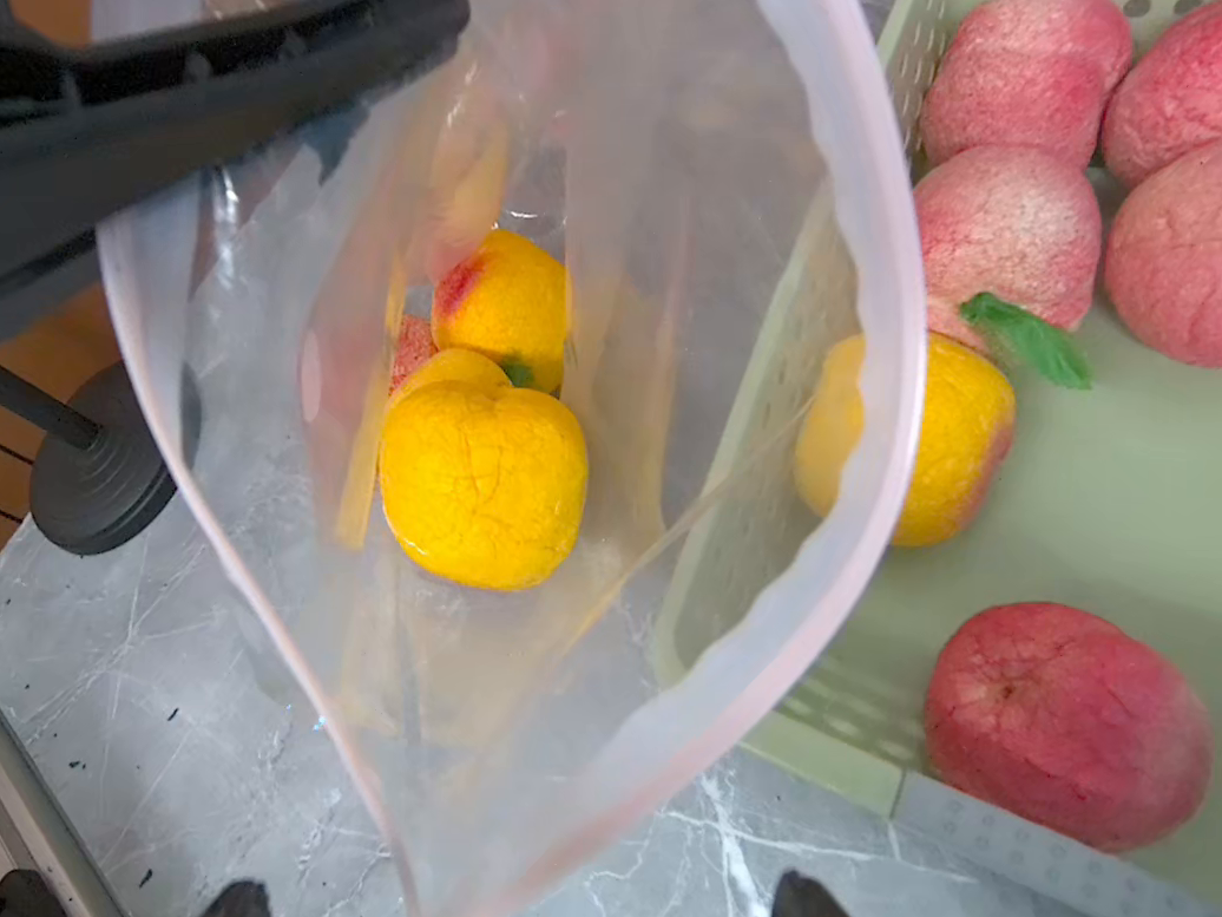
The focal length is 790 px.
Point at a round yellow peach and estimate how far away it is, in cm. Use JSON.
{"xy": [481, 486], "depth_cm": 23.0}
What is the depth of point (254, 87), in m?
0.089
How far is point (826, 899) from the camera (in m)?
0.087
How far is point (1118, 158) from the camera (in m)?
0.277
